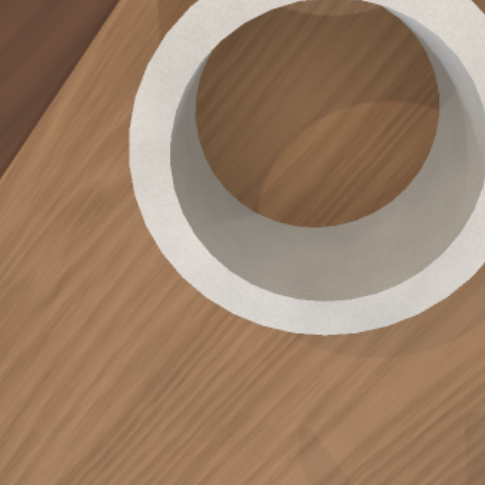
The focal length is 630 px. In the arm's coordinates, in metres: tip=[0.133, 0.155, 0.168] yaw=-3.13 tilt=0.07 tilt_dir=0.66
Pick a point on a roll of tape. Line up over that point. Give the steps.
Roll of tape: at (379, 245)
Where the gripper would land: (261, 156)
Offset right in the image ≈ 0.036 m
Offset up in the image ≈ -0.019 m
Image right, in the arm's axes = (cos(yaw), sin(yaw)) = (cos(-3.13), sin(-3.13)) = (-1.000, -0.012)
Image up, in the arm's axes = (-sin(yaw), cos(yaw)) = (0.012, -1.000)
Move = offset right · image right + offset up · image up = 0.036 · (-1.000, -0.012) + (-0.019) · (0.012, -1.000) = (-0.036, 0.019) m
Goal = tip + move = (0.133, 0.155) + (-0.036, 0.019) = (0.097, 0.174) m
Distance to move = √((-0.036)² + 0.019²) = 0.041 m
Lined up before moving (within 0.02 m)? 0.041 ≥ 0.02, so no
